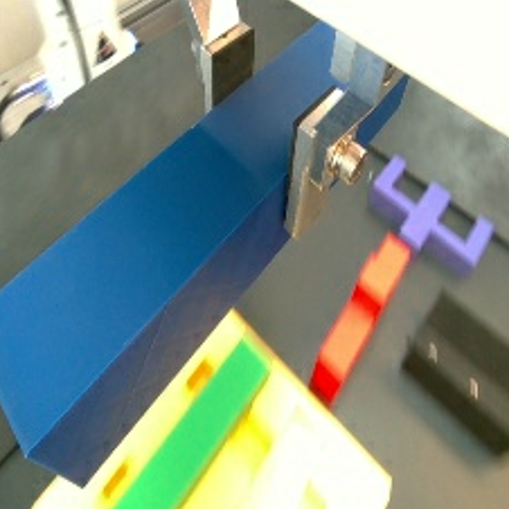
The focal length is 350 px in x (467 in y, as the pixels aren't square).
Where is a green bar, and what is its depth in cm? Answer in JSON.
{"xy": [154, 498], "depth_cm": 28.7}
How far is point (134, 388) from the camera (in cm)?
11.9
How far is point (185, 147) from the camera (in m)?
0.143
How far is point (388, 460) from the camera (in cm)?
37.5
